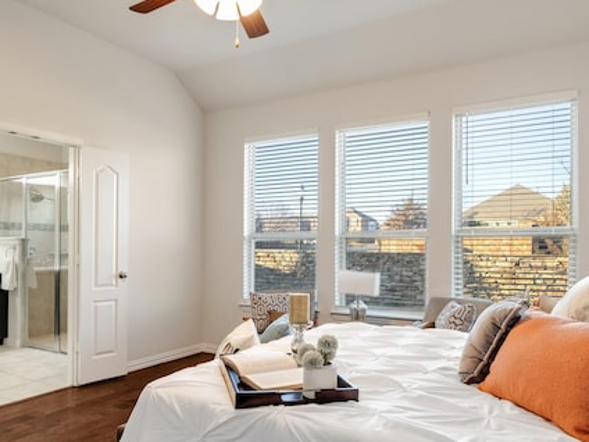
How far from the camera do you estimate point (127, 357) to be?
449cm

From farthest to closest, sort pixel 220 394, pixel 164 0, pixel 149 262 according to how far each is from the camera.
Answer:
pixel 149 262, pixel 164 0, pixel 220 394

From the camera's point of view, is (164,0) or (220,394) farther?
(164,0)

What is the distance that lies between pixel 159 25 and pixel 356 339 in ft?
10.9

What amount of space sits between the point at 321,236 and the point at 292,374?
324cm

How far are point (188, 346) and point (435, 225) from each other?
309 centimetres

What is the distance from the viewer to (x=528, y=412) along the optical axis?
146 cm

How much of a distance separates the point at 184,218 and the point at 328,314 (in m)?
2.01

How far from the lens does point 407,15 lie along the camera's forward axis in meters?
4.07

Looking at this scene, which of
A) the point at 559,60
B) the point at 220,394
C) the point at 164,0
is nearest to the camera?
the point at 220,394

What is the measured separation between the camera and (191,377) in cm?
177

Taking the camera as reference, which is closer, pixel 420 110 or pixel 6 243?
pixel 420 110

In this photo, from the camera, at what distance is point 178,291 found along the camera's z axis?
5236 millimetres

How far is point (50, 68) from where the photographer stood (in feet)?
13.1

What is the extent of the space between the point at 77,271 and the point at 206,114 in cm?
256

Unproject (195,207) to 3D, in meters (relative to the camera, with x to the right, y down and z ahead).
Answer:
(-1.21, -0.15, 5.53)

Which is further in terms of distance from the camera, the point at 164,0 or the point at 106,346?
the point at 106,346

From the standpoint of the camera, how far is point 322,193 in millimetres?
4921

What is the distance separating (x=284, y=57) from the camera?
15.5 feet

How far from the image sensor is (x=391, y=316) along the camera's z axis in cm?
438

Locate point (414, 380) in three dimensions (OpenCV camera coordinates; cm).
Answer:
(47, 63, 182)

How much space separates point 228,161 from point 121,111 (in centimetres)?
137

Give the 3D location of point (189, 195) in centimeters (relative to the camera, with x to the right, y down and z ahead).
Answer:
(-125, -30, 545)
